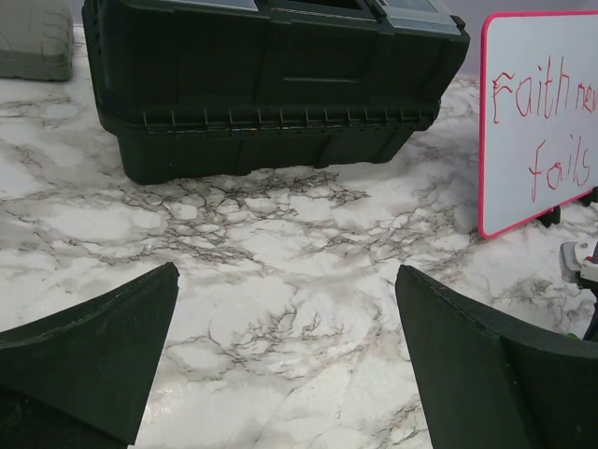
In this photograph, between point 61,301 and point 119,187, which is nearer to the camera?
point 61,301

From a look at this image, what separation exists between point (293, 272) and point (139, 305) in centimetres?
31.3

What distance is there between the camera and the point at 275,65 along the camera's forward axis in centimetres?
34.9

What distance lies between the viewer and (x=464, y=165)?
64.5cm

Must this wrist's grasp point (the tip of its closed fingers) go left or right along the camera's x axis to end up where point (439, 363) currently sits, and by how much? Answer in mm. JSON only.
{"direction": "right", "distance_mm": 47}

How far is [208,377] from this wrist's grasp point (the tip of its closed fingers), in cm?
23.7

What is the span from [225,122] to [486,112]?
13.37 inches

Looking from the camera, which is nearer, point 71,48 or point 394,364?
point 394,364

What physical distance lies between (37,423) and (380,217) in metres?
0.472

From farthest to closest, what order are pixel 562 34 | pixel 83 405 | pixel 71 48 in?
pixel 562 34, pixel 71 48, pixel 83 405

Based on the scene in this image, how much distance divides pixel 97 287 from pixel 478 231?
517 mm

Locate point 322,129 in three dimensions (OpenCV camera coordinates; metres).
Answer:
(0.025, -0.114, 0.421)

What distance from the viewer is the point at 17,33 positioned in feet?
1.435

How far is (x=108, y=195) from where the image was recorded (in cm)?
40.7

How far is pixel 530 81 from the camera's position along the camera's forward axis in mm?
510

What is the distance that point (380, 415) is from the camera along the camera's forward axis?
1.199ft

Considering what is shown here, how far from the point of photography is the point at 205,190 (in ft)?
1.476

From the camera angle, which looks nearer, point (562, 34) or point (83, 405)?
point (83, 405)

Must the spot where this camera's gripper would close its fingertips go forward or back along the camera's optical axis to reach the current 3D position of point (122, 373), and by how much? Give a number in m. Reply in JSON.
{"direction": "back", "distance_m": 0.043}

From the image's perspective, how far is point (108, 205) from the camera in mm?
401

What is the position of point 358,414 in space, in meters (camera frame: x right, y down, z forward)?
(0.056, 0.183, 0.359)

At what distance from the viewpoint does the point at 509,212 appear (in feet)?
1.810

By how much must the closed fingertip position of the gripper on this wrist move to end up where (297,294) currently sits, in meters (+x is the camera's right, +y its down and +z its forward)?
(0.002, 0.054, 0.262)

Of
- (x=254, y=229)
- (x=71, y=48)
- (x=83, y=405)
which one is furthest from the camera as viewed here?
(x=71, y=48)

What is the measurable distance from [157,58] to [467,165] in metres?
0.542

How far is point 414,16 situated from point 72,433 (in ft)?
1.533

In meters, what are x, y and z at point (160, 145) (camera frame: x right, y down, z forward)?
(-0.142, -0.084, 0.367)
